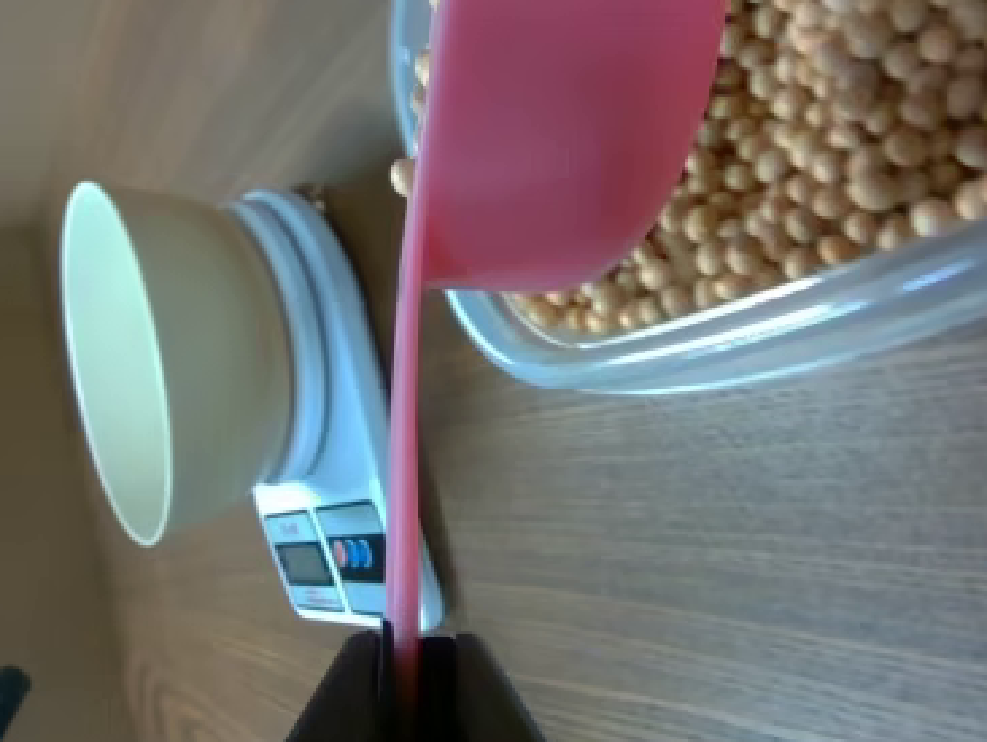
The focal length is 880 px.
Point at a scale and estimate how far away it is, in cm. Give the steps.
Pixel: (324, 489)
Edge pixels: (299, 197), (334, 622)
Apparent size = √((334 - 299)² + (622 - 197)²) = 426 px
Real size ≈ 21.5 cm
Distance from the camera = focal length · real size / apparent size = 880 · 21.5 / 426 = 44.4 cm
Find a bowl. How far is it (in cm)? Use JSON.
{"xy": [173, 319], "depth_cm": 33.5}
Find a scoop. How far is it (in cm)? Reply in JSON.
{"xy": [575, 41], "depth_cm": 10.4}
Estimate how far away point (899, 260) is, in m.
0.123
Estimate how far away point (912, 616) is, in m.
0.201
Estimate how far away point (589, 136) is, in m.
0.110
